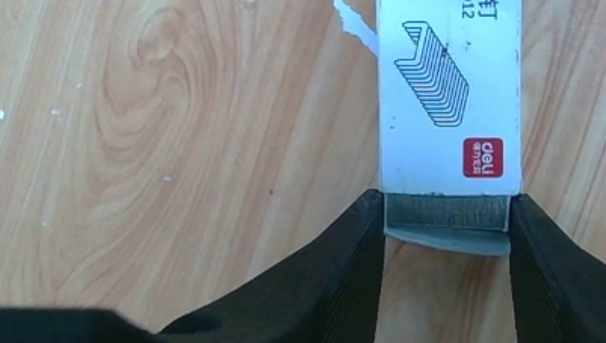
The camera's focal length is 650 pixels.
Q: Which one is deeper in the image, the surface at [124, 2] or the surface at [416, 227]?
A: the surface at [124, 2]
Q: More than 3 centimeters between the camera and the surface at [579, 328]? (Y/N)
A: Y
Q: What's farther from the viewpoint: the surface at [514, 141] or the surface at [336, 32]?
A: the surface at [336, 32]
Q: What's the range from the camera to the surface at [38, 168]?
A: 18.7 centimeters
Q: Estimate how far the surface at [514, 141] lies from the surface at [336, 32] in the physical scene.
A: 5.3 centimeters
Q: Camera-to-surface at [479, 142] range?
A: 13.5 centimeters
